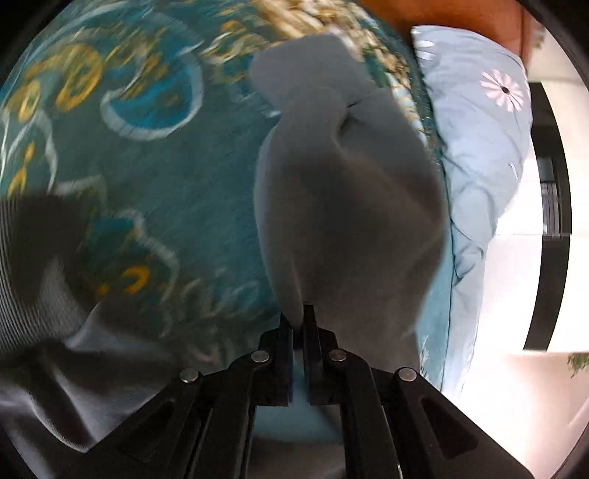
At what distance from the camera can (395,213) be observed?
15.9cm

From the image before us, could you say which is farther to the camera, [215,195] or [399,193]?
[399,193]

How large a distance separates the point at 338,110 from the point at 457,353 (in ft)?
2.119

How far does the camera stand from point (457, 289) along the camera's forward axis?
1.406 feet

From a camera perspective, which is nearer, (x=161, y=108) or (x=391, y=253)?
(x=161, y=108)

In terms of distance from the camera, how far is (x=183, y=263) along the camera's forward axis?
88 millimetres

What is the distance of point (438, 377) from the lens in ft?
1.413

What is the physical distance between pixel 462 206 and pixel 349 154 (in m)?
0.416

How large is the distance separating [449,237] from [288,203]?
42.9cm

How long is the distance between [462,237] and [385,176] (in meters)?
0.394

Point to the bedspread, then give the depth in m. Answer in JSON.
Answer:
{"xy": [176, 191], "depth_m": 0.086}

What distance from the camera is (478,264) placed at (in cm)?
39.7

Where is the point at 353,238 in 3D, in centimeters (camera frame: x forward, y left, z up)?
(14.5, -3.9, 0.9)

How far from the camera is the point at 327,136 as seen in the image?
13.4 centimetres

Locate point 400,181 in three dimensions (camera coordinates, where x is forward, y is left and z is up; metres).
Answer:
(0.165, -0.088, 0.058)

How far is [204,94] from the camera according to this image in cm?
9.0

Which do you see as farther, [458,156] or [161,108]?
[458,156]

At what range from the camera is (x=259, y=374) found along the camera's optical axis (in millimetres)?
71
